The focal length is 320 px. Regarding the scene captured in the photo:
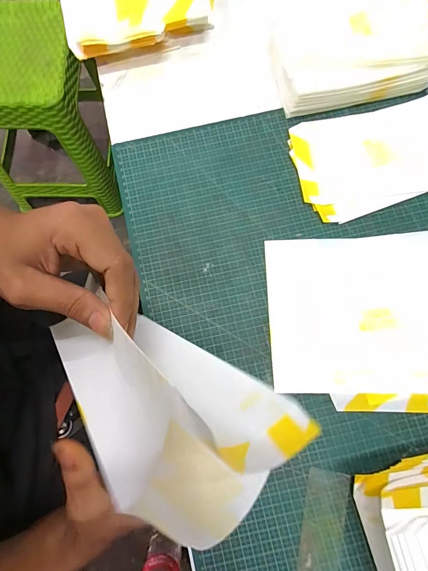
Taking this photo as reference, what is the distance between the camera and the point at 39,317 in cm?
41.6

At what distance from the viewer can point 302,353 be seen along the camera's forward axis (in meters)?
0.369

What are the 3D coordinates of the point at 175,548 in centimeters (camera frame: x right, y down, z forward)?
(-10.7, 70.6, 84.6)

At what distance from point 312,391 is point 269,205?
22.0cm

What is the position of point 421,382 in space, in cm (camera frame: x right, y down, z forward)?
(22.1, 10.5, 37.0)

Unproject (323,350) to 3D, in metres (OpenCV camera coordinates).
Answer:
(0.121, 0.073, 0.374)

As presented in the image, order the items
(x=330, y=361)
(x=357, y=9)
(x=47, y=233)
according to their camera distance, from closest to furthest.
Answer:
(x=47, y=233), (x=330, y=361), (x=357, y=9)

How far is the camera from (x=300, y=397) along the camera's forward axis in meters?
0.358

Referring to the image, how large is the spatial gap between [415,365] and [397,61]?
360 mm

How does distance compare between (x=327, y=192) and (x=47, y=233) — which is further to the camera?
(x=327, y=192)

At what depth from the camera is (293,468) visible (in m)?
0.344

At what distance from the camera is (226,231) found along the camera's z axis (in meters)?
0.391

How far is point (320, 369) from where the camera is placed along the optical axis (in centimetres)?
36.7

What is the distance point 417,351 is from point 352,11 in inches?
16.80

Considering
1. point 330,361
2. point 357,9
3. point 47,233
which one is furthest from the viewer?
point 357,9

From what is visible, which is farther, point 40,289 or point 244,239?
point 244,239

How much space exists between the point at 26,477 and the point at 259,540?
0.281 metres

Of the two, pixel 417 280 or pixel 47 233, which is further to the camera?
pixel 417 280

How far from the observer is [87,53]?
40.5 cm

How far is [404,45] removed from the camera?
418 mm

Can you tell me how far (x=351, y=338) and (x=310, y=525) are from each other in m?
0.196

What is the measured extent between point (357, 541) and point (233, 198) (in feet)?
1.272

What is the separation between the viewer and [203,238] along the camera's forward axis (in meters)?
0.387
